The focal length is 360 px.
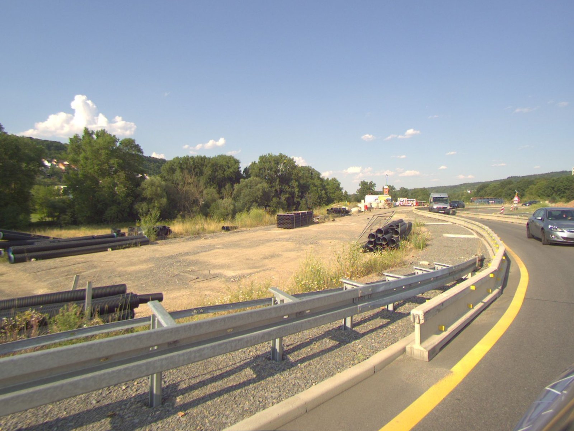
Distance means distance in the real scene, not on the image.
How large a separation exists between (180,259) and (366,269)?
7.63m

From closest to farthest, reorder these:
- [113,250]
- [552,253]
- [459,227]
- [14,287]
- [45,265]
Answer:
[14,287], [552,253], [45,265], [113,250], [459,227]

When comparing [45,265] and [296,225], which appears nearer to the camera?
[45,265]

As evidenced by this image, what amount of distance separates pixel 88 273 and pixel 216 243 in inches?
306

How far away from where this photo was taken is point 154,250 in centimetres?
1684

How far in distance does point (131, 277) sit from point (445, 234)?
1477cm

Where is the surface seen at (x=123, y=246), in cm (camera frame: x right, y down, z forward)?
(-826, 152, 1765)

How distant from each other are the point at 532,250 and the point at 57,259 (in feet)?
60.5

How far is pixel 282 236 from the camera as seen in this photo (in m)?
20.8

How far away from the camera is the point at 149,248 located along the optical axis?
17.6 m

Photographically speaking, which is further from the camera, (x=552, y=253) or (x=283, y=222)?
(x=283, y=222)

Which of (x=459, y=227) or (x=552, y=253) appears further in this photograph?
(x=459, y=227)

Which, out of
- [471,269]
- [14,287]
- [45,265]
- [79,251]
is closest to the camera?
[471,269]

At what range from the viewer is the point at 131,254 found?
15718 millimetres

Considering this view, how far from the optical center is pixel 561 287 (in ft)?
24.1

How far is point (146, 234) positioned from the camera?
19.9 metres

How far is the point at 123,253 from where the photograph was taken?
52.3ft

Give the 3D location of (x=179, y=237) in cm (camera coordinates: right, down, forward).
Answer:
(-626, 126, 2049)

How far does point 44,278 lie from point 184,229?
1229 cm

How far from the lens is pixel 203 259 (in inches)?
555

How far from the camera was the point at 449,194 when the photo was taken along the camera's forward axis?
144ft

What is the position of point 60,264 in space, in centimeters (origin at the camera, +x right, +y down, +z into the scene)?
(-883, 185, 1350)

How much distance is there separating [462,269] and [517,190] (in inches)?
2608
